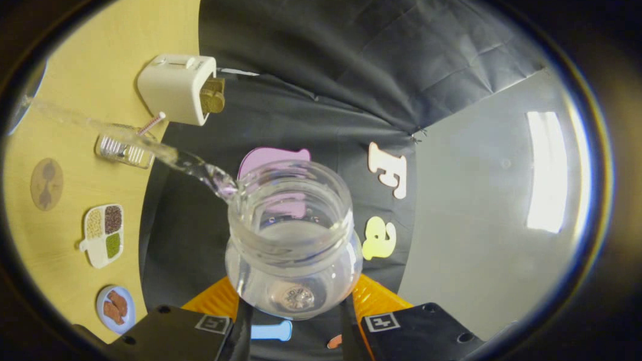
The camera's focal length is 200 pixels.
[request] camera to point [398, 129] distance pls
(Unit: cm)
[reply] ~126.8 cm.
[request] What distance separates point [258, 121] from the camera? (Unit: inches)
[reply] ~32.8 in.
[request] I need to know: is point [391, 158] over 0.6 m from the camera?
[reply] Yes.
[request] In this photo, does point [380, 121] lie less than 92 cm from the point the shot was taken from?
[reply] No.
